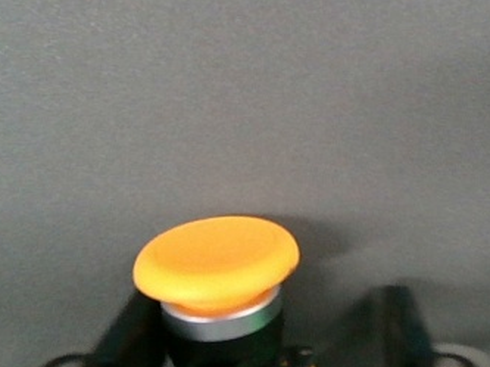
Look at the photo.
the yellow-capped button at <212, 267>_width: 3.7 cm
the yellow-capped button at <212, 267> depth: 12.6 cm
